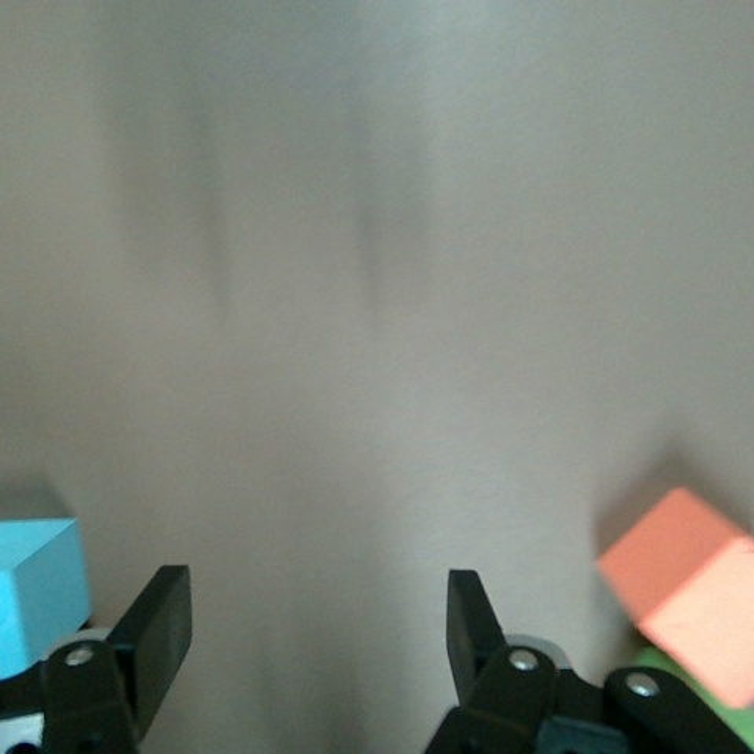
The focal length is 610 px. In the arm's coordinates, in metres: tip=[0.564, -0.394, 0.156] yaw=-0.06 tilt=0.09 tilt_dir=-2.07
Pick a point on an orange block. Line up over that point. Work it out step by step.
Orange block: at (695, 581)
Where the gripper would land: (349, 450)
Gap right in the image ≈ 0.153 m
Gap up in the image ≈ -0.043 m
Image right, in the arm's axes = (cos(yaw), sin(yaw)) = (cos(-0.06), sin(-0.06)) = (0.998, -0.060)
Image up, in the arm's axes = (-sin(yaw), cos(yaw)) = (0.060, 0.998)
Move = gap right · image right + gap up · image up = 0.153 · (0.998, -0.060) + (-0.043) · (0.060, 0.998) = (0.150, -0.052) m
Target = tip + move = (0.564, -0.394) + (0.150, -0.052) = (0.714, -0.446) m
Length of the move = √(0.150² + (-0.052)²) = 0.159 m
Lined up already (within 0.02 m)? 0.159 ≥ 0.02, so no
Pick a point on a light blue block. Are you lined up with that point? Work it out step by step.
Light blue block: at (0, 592)
Where the gripper would land: (349, 450)
Gap right in the image ≈ -0.161 m
Gap up in the image ≈ -0.053 m
Image right, in the arm's axes = (cos(yaw), sin(yaw)) = (cos(-0.06), sin(-0.06)) = (0.998, -0.060)
Image up, in the arm's axes = (-sin(yaw), cos(yaw)) = (0.060, 0.998)
Move = gap right · image right + gap up · image up = -0.161 · (0.998, -0.060) + (-0.053) · (0.060, 0.998) = (-0.164, -0.043) m
Target = tip + move = (0.564, -0.394) + (-0.164, -0.043) = (0.400, -0.437) m
Length of the move = √((-0.164)² + (-0.043)²) = 0.170 m
Lined up (within 0.02 m)? 0.170 ≥ 0.02, so no
